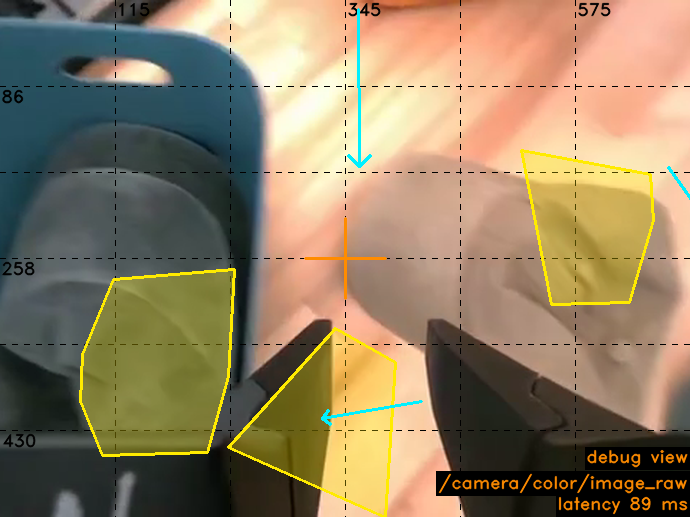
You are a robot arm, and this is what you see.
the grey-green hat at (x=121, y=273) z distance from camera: 24.0 centimeters.
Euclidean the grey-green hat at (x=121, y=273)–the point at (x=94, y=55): 11.7 centimeters.
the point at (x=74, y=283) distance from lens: 22.9 centimeters.
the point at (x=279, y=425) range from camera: 6.0 centimeters.
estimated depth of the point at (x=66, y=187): 26.0 centimeters.
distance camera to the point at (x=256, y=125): 24.7 centimeters.
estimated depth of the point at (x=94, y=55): 24.5 centimeters.
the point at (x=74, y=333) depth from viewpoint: 20.8 centimeters.
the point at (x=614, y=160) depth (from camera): 37.0 centimeters.
